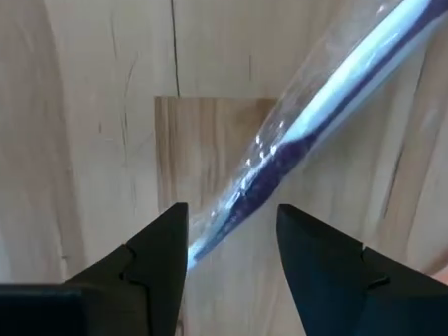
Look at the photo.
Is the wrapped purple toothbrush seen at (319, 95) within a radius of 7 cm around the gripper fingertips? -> Yes
